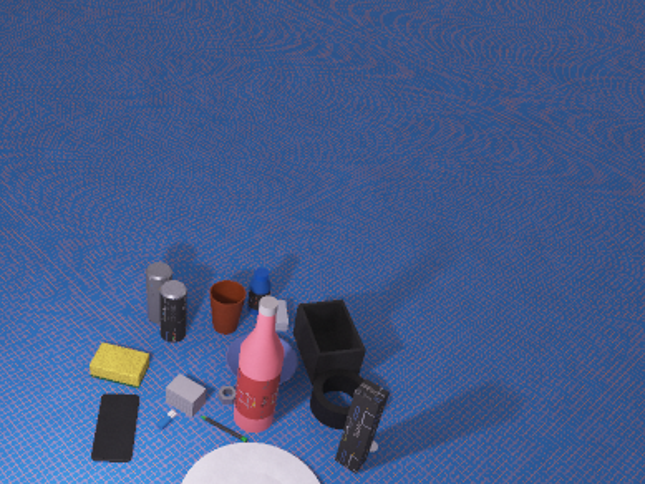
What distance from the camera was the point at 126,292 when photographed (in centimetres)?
151.9

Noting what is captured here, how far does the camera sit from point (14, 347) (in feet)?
4.43

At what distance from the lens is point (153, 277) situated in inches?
54.24

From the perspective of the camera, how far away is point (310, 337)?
1.38 metres

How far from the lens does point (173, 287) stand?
53.59 inches

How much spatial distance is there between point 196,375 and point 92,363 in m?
0.20

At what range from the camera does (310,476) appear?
1.22 m

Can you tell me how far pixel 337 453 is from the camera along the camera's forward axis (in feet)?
4.11

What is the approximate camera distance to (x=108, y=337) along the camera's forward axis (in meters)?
1.41

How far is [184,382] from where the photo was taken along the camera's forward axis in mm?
1296

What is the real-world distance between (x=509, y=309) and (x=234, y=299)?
63.8 cm

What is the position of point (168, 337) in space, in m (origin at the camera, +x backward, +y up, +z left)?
(-1.410, -0.193, 0.315)

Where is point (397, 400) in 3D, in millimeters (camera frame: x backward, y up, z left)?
(-1402, -313, -145)

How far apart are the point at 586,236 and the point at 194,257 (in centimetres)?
102.0

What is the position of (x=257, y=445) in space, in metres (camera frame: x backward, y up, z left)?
(-1.249, -0.366, 0.117)
